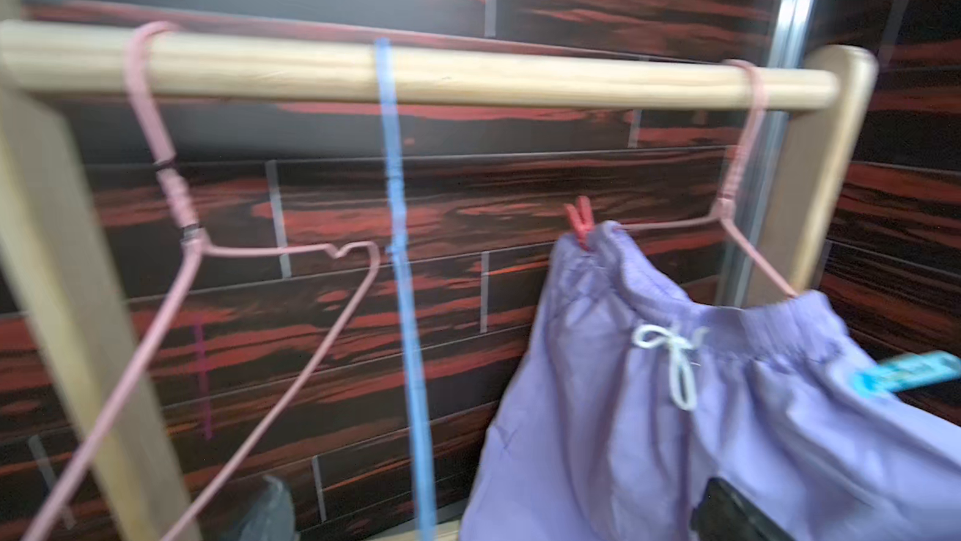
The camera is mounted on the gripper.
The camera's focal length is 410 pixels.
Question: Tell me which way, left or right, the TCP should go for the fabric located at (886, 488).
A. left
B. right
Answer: B. right

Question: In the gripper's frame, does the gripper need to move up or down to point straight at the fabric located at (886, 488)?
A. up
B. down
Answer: B. down

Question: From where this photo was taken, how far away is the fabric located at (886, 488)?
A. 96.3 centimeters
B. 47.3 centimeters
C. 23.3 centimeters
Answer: C. 23.3 centimeters

